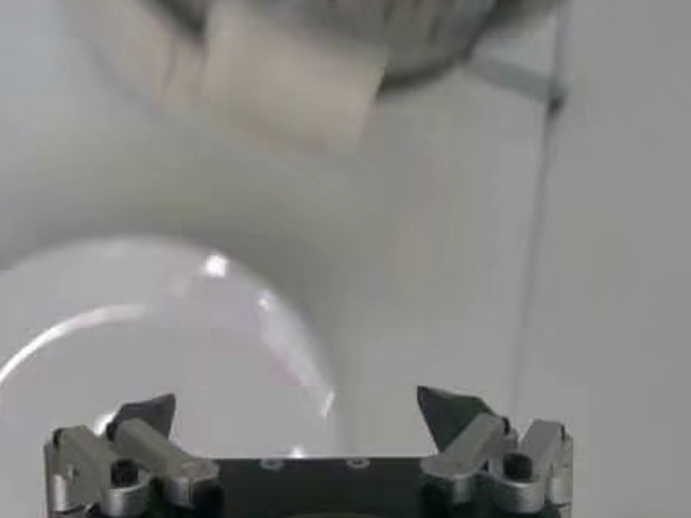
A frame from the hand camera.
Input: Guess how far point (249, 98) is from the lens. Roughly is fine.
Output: 0.26 meters
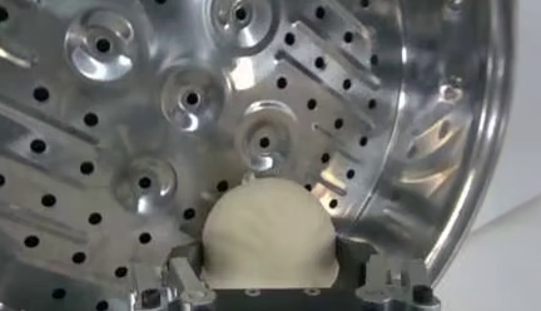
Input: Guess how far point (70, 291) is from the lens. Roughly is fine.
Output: 0.21 meters
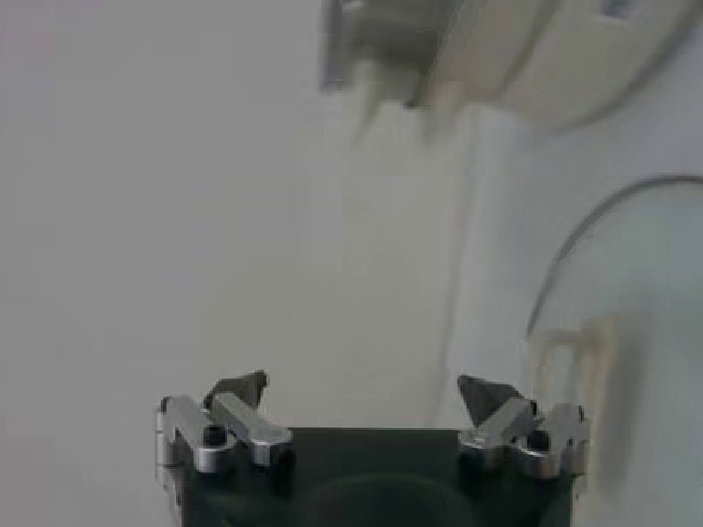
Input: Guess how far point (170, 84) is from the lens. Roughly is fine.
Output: 0.67 meters
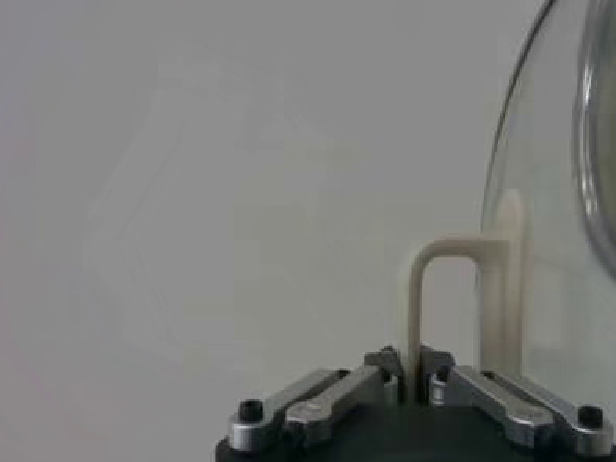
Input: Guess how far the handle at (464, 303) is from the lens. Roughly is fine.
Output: 0.54 meters
